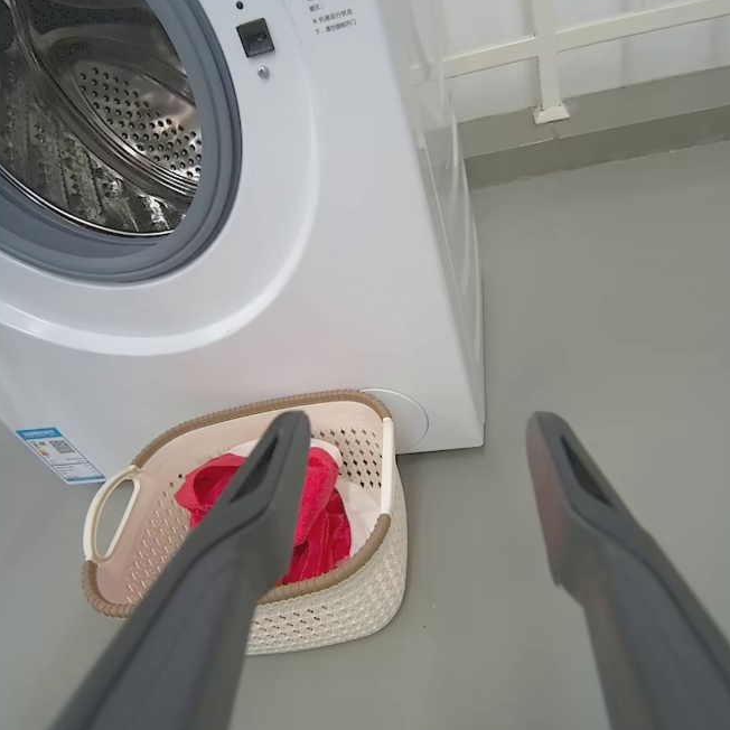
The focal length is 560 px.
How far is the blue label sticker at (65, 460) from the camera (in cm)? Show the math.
Physical size ~ 10.1 cm
Opposite edges: (33, 429), (88, 482)
Apparent size = sqrt((88 - 33)**2 + (482 - 429)**2) = 76 px
Depth = focal length * physical size / apparent size = 560 * 10.1 / 76 = 74.4 cm
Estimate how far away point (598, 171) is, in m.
1.142
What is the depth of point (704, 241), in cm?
85.6
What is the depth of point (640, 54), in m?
1.207
